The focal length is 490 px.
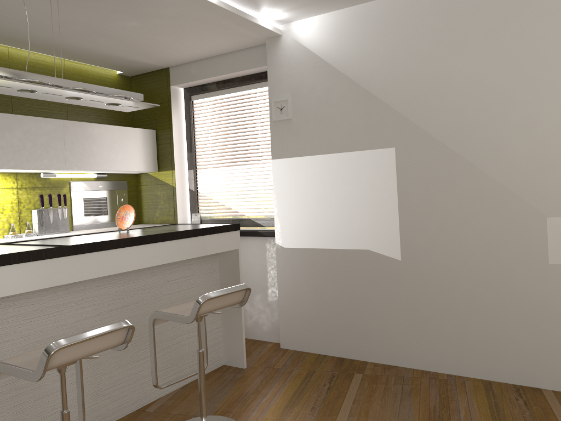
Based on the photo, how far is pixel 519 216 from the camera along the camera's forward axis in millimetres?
3185

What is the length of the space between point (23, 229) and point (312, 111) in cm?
266

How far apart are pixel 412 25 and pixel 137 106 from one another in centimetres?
202

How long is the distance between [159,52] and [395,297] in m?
2.95

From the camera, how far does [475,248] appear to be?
334cm

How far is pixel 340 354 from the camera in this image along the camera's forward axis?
12.9 feet

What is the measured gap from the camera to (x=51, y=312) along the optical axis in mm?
2652

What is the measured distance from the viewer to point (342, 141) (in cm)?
383

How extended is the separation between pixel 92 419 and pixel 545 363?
9.36 ft

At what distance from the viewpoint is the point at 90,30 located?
3740 millimetres

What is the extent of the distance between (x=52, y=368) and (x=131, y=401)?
142 centimetres

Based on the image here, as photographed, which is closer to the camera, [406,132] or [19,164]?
[406,132]

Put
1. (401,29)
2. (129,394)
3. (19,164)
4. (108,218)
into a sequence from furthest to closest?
(108,218) → (19,164) → (401,29) → (129,394)

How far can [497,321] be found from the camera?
10.8 ft

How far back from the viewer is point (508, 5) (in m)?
3.15

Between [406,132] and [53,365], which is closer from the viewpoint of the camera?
[53,365]

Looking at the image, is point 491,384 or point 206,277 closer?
point 491,384

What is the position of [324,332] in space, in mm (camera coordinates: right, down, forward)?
(359, 1006, 4008)

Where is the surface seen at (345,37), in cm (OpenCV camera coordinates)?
(50, -134, 376)

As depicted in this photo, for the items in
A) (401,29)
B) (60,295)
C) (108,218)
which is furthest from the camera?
(108,218)

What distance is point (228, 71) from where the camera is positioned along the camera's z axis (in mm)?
4517

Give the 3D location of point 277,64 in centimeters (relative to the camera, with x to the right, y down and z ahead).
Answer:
(-3, -123, 410)

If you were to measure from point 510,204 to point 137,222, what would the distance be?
3.67 meters
